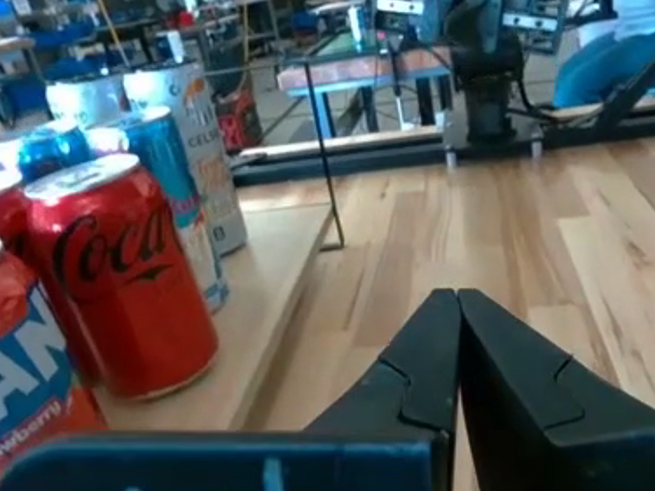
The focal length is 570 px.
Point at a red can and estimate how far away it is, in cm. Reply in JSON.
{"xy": [102, 222], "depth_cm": 26.5}
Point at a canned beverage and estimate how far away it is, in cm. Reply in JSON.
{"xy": [44, 149], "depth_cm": 33.8}
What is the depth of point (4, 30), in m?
3.97
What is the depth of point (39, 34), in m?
4.08
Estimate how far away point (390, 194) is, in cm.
66.8
